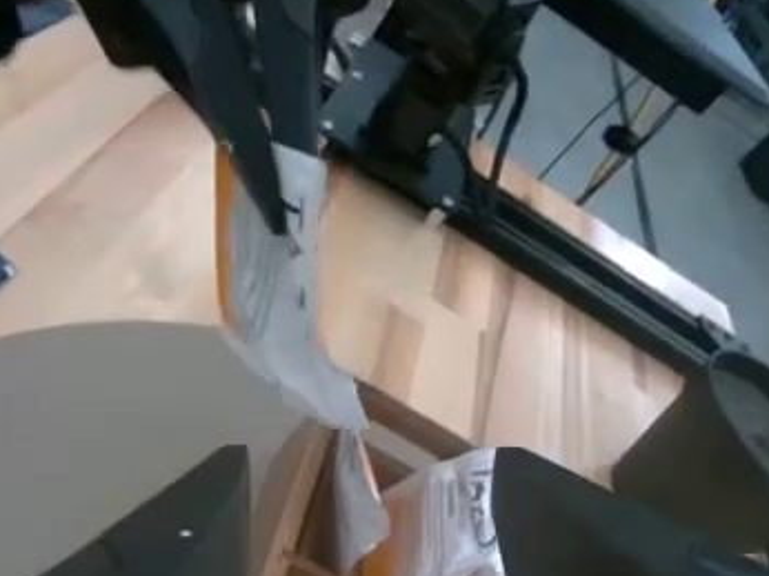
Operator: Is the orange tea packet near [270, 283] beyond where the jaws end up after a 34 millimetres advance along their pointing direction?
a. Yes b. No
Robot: a
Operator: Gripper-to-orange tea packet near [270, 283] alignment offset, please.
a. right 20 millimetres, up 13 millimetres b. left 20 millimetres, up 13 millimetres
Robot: b
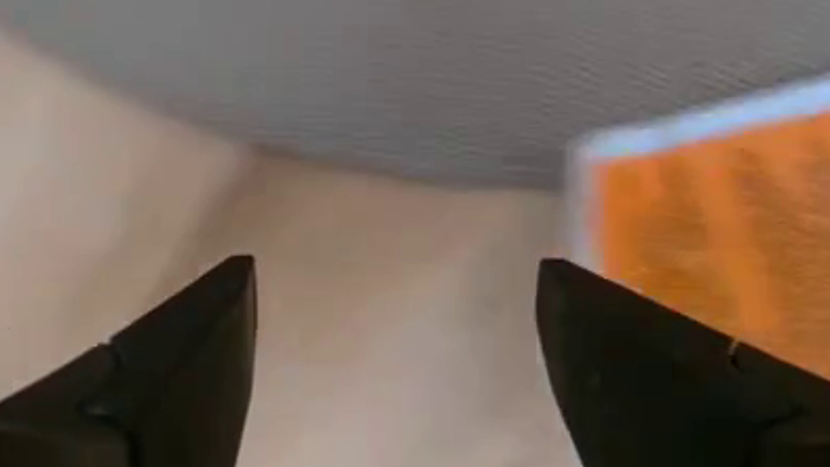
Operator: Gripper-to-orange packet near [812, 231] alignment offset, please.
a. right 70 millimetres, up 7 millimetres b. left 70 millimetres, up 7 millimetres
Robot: a
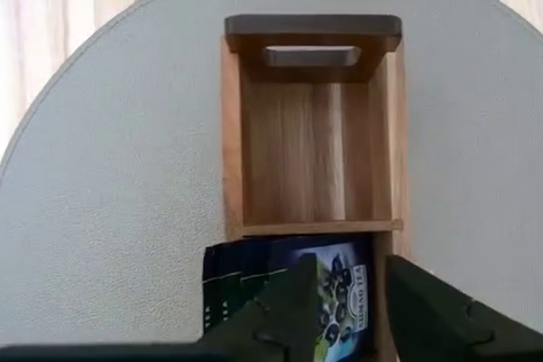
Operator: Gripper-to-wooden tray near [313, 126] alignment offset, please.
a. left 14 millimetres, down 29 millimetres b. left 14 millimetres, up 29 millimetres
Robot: b
